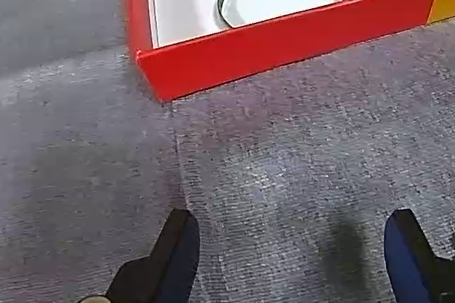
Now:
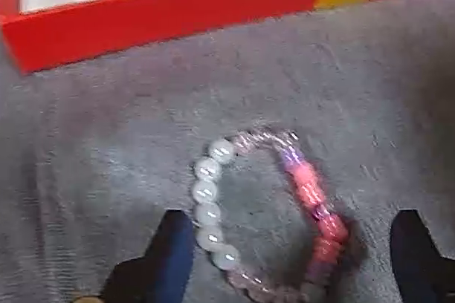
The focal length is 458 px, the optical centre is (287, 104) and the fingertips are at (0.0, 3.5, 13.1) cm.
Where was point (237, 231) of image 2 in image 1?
[373, 231]
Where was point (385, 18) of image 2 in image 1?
out of view
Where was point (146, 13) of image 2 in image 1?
[272, 39]
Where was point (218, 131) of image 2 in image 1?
[349, 143]
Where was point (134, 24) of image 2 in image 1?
[262, 50]
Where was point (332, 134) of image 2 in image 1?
[454, 137]
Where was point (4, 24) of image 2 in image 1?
[140, 58]
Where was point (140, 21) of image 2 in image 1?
[268, 47]
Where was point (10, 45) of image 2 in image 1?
[147, 76]
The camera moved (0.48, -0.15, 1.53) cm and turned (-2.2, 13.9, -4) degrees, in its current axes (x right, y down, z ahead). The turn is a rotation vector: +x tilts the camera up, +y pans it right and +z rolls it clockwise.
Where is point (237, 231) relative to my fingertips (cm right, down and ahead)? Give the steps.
In image 1: (373, 231)
Lens distortion: too large to triangulate
Estimated depth ~ 13.8 cm
Right of the camera = (x - centre x) * depth / focal length = (237 - 287) * 13.8 / 458 = -1.5 cm
Down from the camera = (y - centre y) * depth / focal length = (231 - 104) * 13.8 / 458 = 3.8 cm
Offset = (right, down, depth) - fingertips = (-1.5, 3.8, 13.8) - (0.0, 3.5, 13.1) = (-1.5, 0.3, 0.7) cm
Between the fingers? maybe
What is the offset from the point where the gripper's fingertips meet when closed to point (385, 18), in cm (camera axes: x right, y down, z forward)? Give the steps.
In image 1: out of view, so can't triangulate
Estimated depth ~ 19.6 cm
Right of the camera ~ 4.3 cm
Down from the camera ~ -3.8 cm
Offset = (right, down, depth) - fingertips = (4.3, -3.8, 19.6) - (0.0, 3.5, 13.1) = (4.3, -7.3, 6.5) cm
Between the fingers? no
